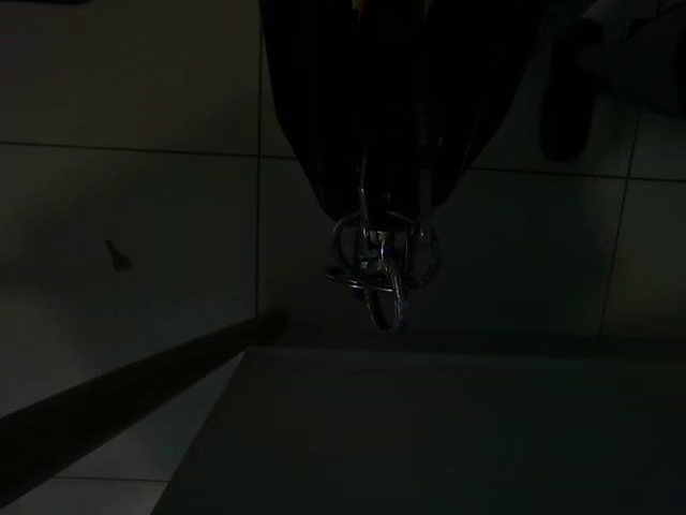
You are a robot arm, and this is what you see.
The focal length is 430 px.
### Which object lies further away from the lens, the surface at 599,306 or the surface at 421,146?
The surface at 599,306

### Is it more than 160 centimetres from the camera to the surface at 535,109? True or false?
False

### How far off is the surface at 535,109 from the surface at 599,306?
34.0 centimetres

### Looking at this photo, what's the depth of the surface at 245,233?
69.5 centimetres

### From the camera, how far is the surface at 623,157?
65.3 centimetres

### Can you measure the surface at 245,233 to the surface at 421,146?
64.7 centimetres

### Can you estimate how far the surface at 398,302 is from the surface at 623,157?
72.2 centimetres

